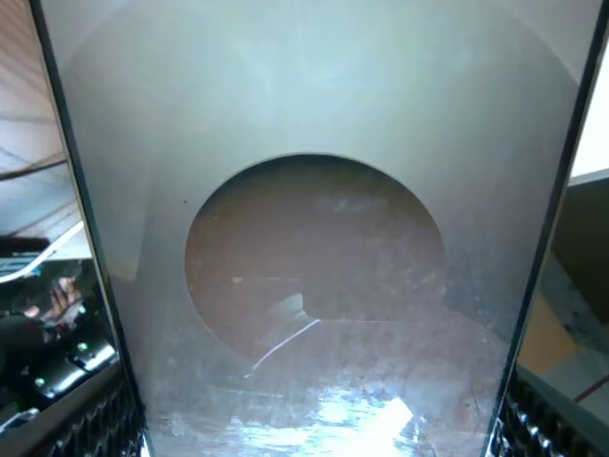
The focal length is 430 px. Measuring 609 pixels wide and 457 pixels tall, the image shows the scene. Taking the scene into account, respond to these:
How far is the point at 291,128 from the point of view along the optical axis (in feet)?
0.22

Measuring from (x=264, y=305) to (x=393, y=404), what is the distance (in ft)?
0.12

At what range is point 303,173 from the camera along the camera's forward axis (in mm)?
71

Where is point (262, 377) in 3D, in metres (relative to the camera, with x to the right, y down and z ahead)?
(-0.008, 0.030, 0.088)

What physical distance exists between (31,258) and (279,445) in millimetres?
539

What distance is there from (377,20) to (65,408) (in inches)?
3.11

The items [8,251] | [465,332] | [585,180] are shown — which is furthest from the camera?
[585,180]

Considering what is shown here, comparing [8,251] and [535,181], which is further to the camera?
[8,251]

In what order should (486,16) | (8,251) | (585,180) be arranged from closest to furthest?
(486,16) < (8,251) < (585,180)

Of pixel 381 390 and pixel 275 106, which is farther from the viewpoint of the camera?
pixel 381 390

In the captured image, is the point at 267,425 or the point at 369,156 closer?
the point at 369,156

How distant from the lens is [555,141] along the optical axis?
6.5cm

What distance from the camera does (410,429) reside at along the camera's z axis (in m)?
0.09

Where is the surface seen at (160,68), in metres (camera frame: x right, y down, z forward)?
(-0.022, -0.024, 0.066)

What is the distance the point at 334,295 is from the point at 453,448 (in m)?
0.05

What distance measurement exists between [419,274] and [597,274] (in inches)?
45.44

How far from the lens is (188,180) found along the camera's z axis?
0.07 meters

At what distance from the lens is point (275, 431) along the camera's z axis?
93mm

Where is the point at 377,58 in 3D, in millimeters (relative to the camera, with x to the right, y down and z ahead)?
(11, -25, 63)

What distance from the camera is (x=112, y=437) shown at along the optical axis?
0.08 meters

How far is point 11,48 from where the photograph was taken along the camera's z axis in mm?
295

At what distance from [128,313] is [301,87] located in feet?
0.18

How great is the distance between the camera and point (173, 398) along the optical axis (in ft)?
0.30
